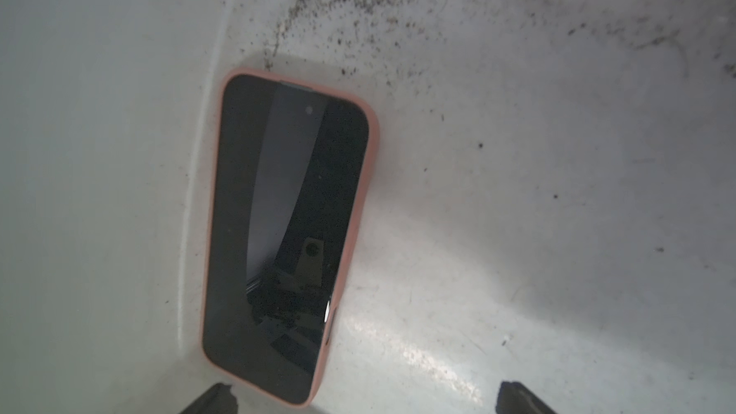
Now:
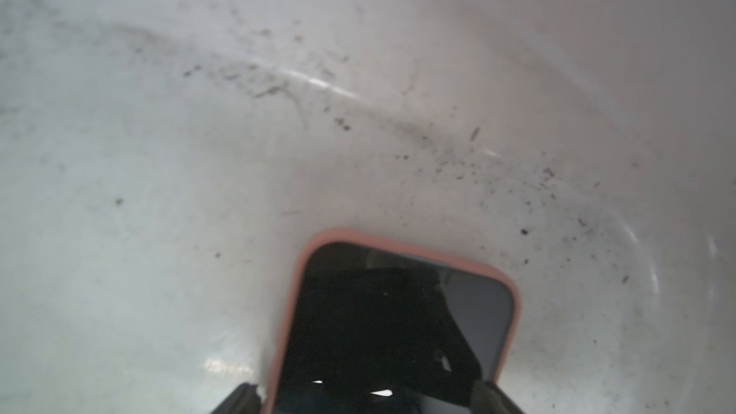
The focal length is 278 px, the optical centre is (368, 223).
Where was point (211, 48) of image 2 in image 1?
[605, 5]
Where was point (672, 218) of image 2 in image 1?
out of view
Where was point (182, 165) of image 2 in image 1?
[540, 113]
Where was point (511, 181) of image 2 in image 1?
out of view
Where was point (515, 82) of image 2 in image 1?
out of view
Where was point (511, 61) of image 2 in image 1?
out of view
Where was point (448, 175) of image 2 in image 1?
out of view
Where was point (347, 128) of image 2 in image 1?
out of view
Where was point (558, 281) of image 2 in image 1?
out of view
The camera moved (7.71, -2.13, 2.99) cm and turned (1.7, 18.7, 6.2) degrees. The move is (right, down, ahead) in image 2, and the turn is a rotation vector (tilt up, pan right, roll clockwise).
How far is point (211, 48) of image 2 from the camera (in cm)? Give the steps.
In image 1: (605, 5)
Lens distortion: small, but non-square pixels can throw off triangulation
Depth ≈ 7.5 cm
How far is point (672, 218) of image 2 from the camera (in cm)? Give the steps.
In image 1: out of view, so can't triangulate
Depth ≈ 9.3 cm
